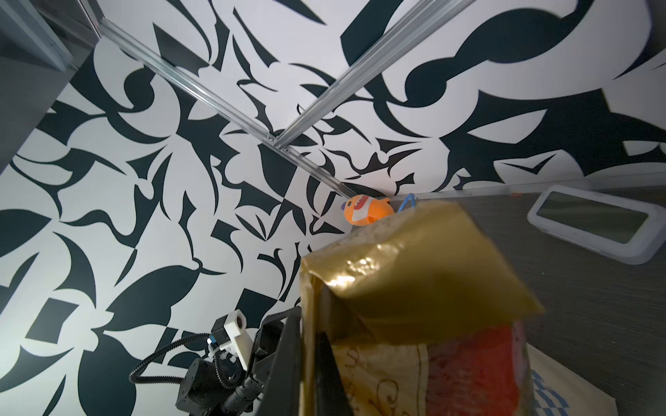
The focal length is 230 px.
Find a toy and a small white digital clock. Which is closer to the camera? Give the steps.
Toy: pixel (364, 208), depth ~ 78.7 cm
Small white digital clock: pixel (579, 223), depth ~ 36.4 cm
Compare the depths: 36.4 < 78.7
Closer: small white digital clock
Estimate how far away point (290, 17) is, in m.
0.393
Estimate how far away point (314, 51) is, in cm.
43.4
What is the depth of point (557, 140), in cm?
39.6
